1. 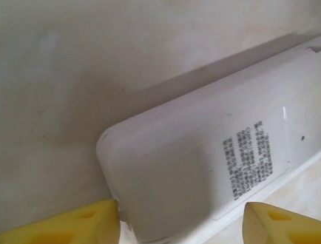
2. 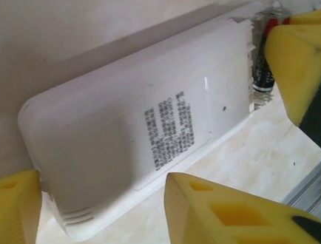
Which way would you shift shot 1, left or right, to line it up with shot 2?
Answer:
left
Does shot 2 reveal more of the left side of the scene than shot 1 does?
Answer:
no
